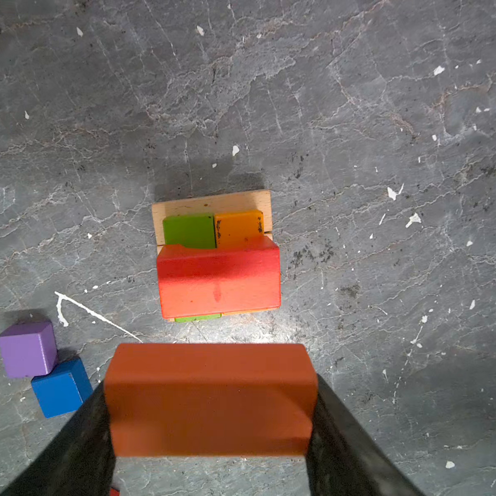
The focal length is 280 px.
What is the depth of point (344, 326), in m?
0.207
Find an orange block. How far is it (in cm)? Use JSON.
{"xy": [203, 400], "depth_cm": 7.8}
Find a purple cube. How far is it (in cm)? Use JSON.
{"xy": [27, 342], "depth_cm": 18.6}
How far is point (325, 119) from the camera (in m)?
0.181
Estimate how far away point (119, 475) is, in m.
0.226
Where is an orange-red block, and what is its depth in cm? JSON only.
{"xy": [222, 280], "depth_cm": 13.2}
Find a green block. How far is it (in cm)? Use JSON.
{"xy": [189, 231], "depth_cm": 16.1}
